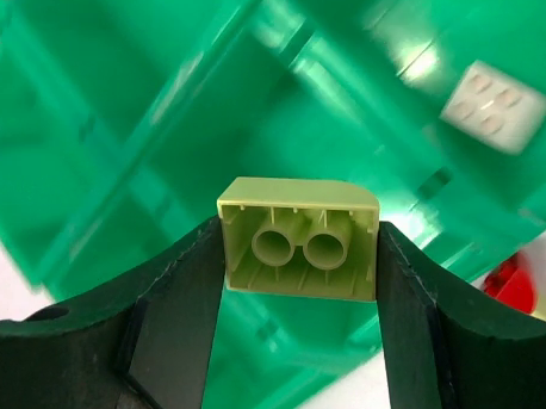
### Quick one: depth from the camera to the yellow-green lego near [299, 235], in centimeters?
It's roughly 13.7 centimeters from the lens.

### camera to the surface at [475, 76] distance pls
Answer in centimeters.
Around 22.9 centimeters.

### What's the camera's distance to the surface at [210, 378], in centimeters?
Approximately 35.5 centimeters.

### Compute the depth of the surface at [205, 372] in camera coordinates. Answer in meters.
The depth is 0.131 meters.

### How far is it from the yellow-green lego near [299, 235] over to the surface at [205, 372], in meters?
0.045 meters or so.

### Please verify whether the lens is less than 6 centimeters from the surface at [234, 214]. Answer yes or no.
no

